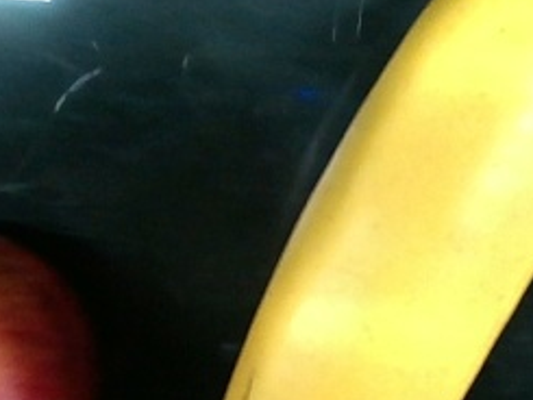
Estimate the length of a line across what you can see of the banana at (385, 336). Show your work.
Actual size ≈ 3.4 cm
Opposite edges: (267, 289), (477, 373)
Apparent size = √((477 - 267)² + (373 - 289)²) = 226 px
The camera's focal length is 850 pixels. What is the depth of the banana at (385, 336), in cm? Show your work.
Depth = focal length × actual size / apparent size = 850 × 3.4 / 226 = 12.8 cm
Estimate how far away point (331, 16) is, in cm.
21.0
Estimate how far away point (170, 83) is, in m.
0.213
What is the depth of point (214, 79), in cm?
21.3
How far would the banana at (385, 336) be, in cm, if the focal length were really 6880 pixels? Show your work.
Depth = focal length × actual size / apparent size = 6880 × 3.4 / 226 = 103.5 cm
